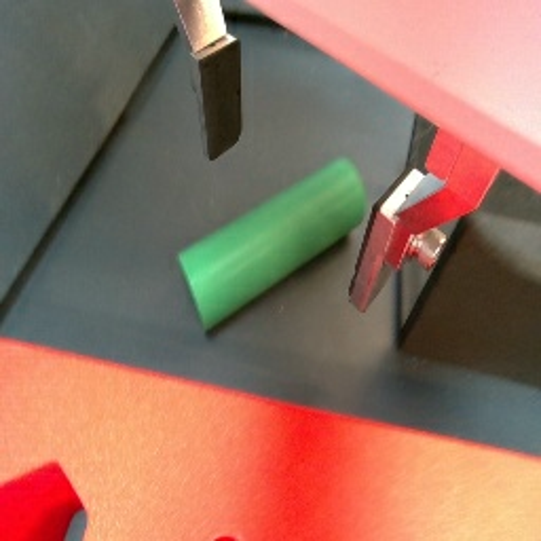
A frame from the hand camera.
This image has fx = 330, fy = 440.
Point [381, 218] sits 99 millimetres from the camera.
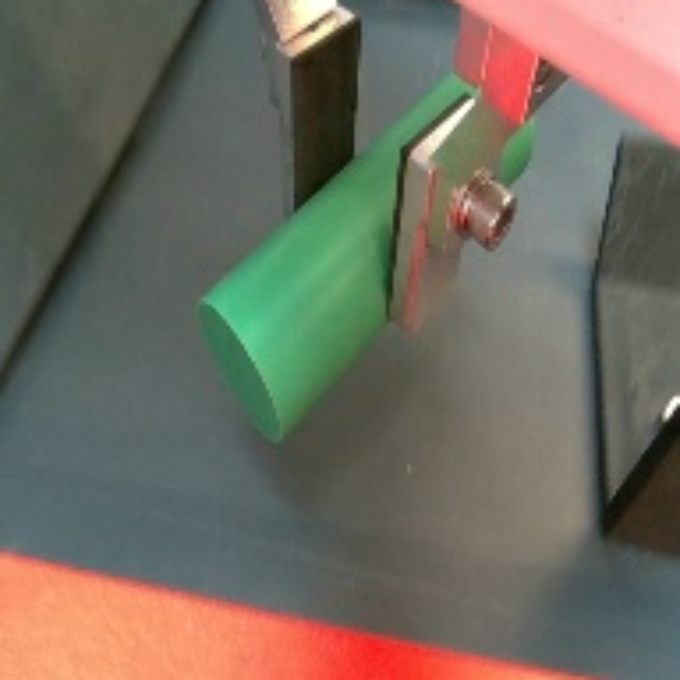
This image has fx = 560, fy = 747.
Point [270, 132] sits 261 millimetres from the camera.
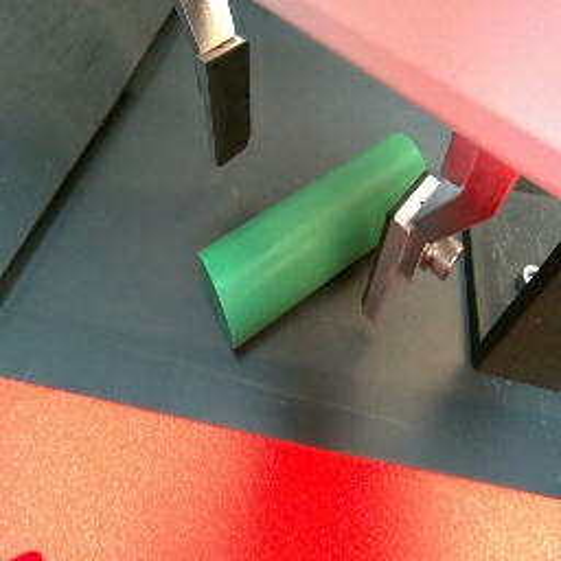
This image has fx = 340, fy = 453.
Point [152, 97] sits 221 millimetres from the camera.
